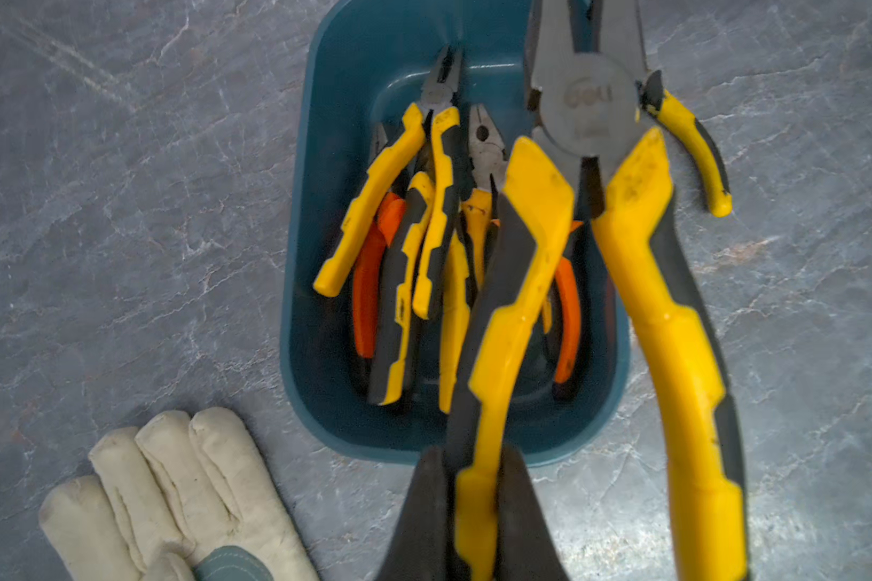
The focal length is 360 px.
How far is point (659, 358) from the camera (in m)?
0.068
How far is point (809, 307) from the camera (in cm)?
20.8
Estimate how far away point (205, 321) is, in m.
0.259
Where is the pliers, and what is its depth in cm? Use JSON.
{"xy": [609, 174], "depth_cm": 6.9}
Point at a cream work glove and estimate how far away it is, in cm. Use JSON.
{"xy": [178, 505], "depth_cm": 22.7}
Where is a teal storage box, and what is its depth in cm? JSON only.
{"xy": [381, 36], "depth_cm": 22.9}
